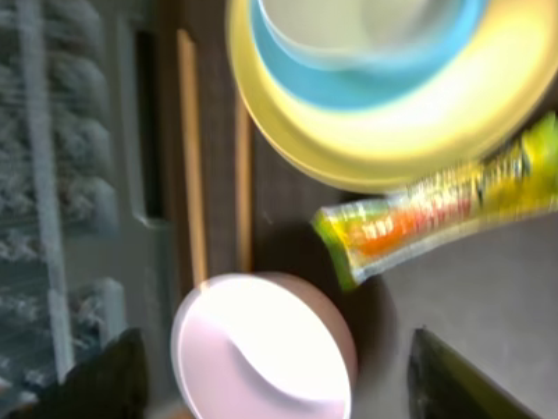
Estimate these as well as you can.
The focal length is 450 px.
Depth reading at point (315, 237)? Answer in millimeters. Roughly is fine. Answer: 286 millimetres.
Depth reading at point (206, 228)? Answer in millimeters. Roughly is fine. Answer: 333 millimetres.
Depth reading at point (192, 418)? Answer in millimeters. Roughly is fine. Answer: 376 millimetres.
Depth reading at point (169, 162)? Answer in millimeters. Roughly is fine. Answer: 336 millimetres.
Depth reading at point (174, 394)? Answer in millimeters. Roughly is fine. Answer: 363 millimetres.
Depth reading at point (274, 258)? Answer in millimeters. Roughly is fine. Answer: 306 millimetres.
